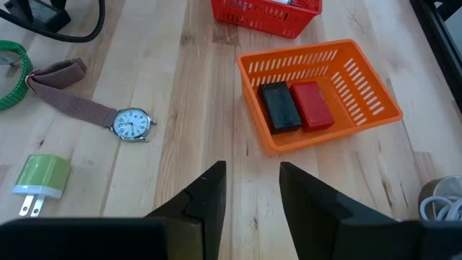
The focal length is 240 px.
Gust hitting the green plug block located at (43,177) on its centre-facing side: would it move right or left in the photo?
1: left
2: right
1
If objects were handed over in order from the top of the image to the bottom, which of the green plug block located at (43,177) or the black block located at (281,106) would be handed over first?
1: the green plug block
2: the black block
2
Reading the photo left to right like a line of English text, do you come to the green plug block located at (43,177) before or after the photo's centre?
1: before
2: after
1
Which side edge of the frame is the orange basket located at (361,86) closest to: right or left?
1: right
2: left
1
